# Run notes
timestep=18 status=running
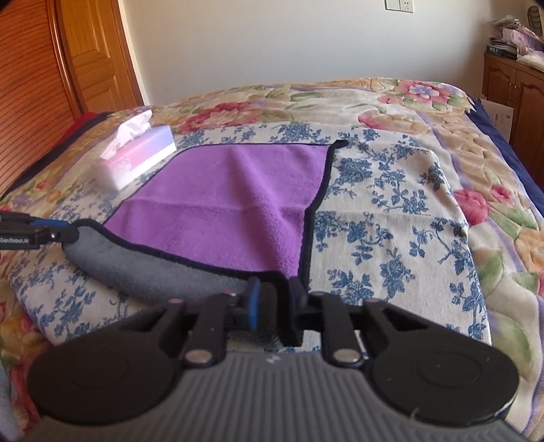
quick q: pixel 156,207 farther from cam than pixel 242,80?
Nope
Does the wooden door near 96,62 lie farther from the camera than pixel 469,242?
Yep
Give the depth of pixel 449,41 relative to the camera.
About 35.8 inches
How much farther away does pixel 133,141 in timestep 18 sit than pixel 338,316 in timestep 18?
About 12.2 inches
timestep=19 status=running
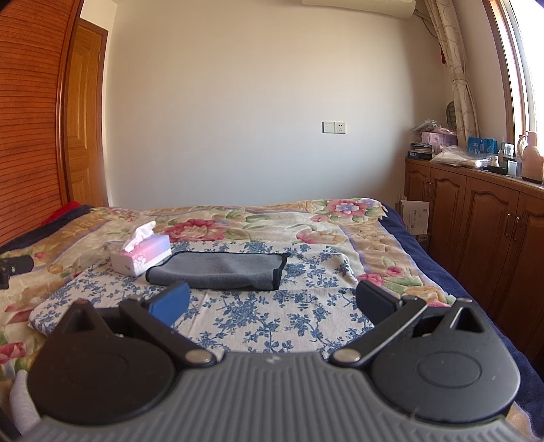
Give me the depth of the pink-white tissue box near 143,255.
About 21.1 inches
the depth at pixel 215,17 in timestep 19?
About 56.2 inches
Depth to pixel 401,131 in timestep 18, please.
About 17.1 inches
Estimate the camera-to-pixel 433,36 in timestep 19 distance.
About 52.9 inches
